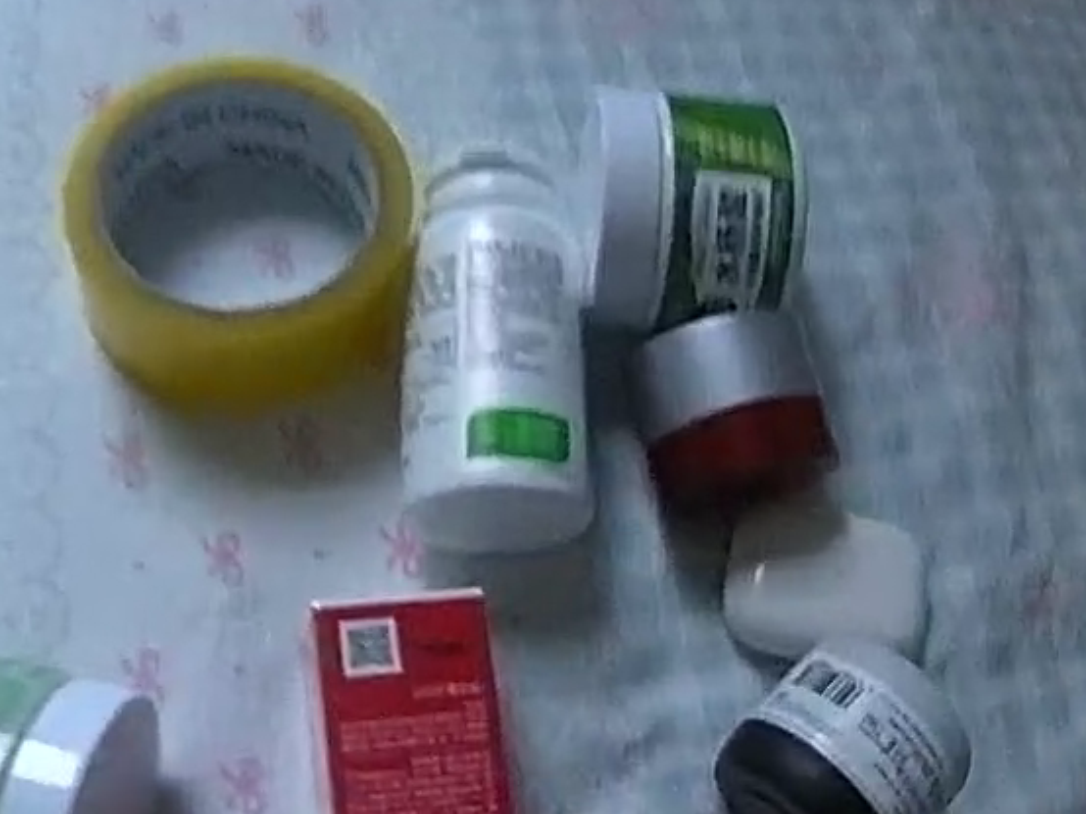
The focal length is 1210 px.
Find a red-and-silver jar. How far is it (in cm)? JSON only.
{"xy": [732, 405], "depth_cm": 29.0}
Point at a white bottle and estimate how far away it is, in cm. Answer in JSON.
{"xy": [494, 356], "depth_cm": 28.8}
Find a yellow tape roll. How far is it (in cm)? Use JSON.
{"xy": [234, 224], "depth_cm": 34.4}
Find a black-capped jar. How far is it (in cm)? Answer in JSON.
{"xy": [839, 760], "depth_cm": 25.4}
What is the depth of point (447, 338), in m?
0.294
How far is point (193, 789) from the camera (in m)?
0.288
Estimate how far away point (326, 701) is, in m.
0.263
